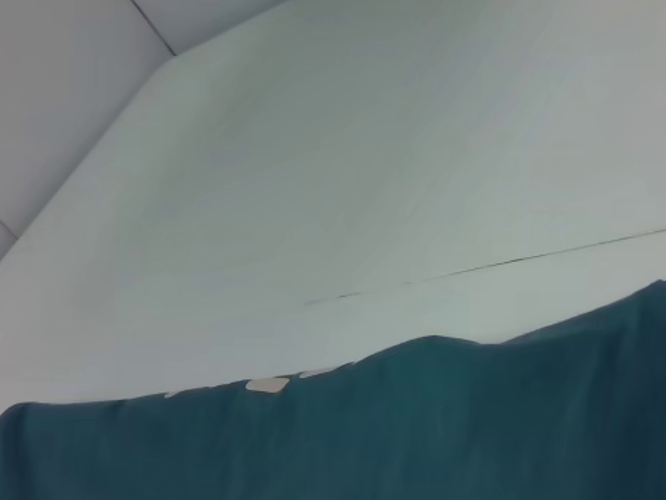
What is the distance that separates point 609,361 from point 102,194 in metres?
0.727

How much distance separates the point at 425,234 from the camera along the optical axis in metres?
0.544

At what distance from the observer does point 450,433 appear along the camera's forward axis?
1.314 ft

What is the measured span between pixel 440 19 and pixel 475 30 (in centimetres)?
6.8

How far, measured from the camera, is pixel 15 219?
107.4cm

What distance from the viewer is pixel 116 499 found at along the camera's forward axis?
0.517 metres

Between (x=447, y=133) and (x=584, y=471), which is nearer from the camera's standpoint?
(x=584, y=471)

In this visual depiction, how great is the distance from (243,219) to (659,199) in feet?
1.175

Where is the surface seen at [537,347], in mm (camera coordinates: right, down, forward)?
(93, 44, 409)

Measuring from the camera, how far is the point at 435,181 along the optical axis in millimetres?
585

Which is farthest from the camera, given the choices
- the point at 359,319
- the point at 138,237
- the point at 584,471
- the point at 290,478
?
the point at 138,237

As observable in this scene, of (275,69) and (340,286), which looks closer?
(340,286)

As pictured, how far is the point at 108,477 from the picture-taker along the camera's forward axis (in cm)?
54.0

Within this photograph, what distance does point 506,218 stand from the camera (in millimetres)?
507

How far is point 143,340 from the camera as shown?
66.2 centimetres

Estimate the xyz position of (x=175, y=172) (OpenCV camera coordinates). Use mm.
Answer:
(-160, -79, 901)

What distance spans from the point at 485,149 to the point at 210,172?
0.340m

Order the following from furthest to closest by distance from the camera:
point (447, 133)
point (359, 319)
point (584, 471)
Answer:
point (447, 133), point (359, 319), point (584, 471)

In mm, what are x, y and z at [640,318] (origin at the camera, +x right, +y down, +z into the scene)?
(131, 29, 387)

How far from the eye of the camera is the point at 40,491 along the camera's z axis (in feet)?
1.874

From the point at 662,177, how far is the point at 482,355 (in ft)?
0.433

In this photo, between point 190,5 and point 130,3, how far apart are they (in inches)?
3.85

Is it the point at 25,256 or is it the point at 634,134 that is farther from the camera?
the point at 25,256
